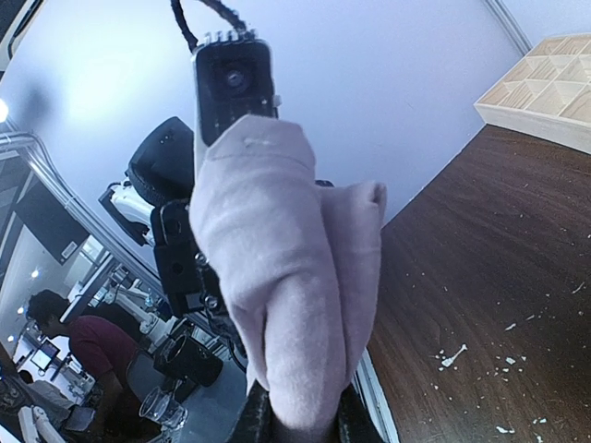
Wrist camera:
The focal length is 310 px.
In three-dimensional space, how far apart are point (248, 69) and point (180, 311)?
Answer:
12.8 cm
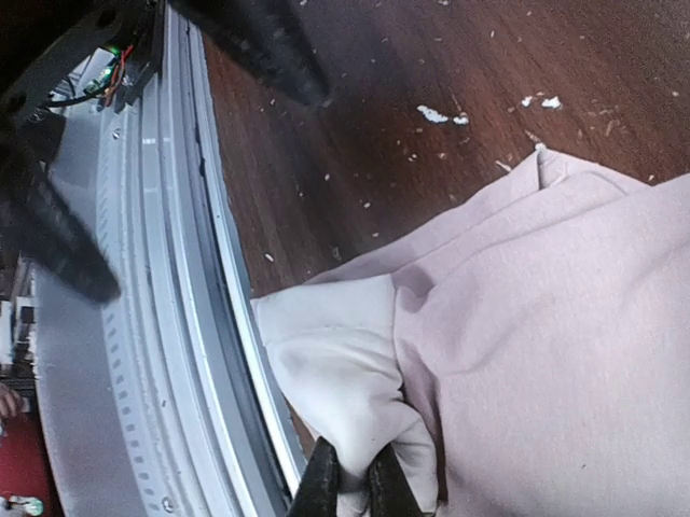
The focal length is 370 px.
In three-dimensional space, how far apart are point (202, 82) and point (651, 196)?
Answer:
26.5 cm
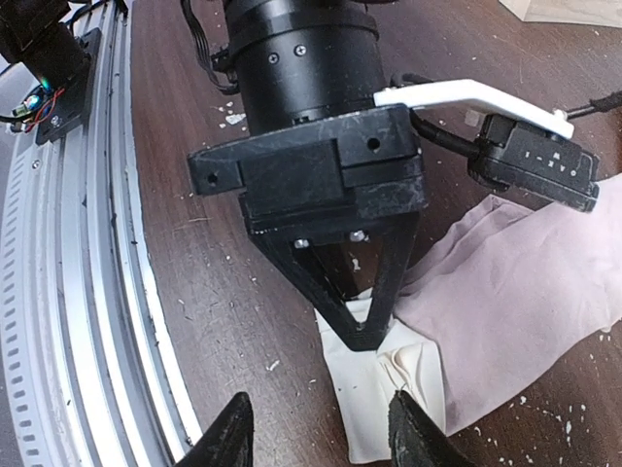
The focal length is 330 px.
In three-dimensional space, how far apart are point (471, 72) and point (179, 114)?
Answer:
23.8 cm
